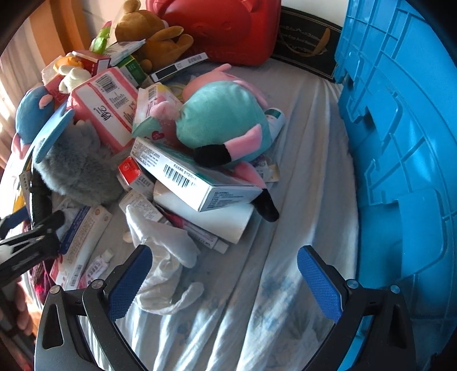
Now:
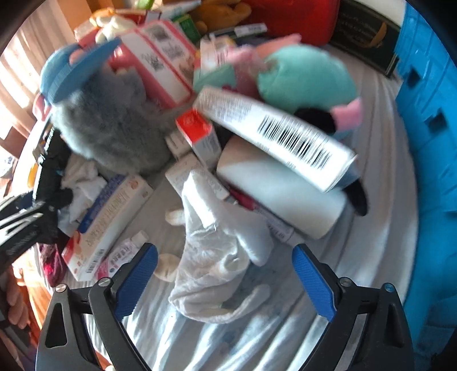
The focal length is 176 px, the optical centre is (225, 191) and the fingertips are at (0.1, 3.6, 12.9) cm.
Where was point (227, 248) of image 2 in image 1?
[163, 255]
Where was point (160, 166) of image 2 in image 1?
[117, 197]
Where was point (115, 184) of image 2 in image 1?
[83, 213]
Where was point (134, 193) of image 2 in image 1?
[98, 218]
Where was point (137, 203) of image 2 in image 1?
[101, 226]
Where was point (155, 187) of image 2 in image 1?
[114, 213]
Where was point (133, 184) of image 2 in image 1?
[96, 212]
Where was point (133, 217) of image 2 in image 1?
[100, 238]
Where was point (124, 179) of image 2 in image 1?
[90, 209]
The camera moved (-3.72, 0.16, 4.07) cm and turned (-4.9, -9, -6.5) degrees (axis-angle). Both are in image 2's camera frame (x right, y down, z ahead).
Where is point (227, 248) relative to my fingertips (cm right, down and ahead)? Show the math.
Same point in image 1: (163, 255)
Lens distortion: too large to triangulate
Depth by eye ≈ 10.2 cm
Right of the camera = (x - centre x) × depth / focal length = (227 - 225) × 10.2 / 176 = 0.1 cm
Down from the camera = (y - centre y) × depth / focal length = (248 - 191) × 10.2 / 176 = 3.3 cm
From the fingertips = (right, down, depth) - fingertips = (0.1, 3.3, 10.2) - (0.1, 3.6, 12.9) = (0.0, -0.3, -2.7) cm
Between the fingers? maybe
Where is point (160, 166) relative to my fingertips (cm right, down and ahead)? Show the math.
Same point in image 1: (117, 197)
Lens distortion: too large to triangulate
Depth by eye ≈ 14.8 cm
Right of the camera ≈ -5.8 cm
Down from the camera ≈ -2.2 cm
From the fingertips = (right, down, depth) - fingertips = (-5.8, -2.2, 14.8) - (0.1, 3.6, 12.9) = (-5.9, -5.8, 1.9) cm
Between the fingers? no
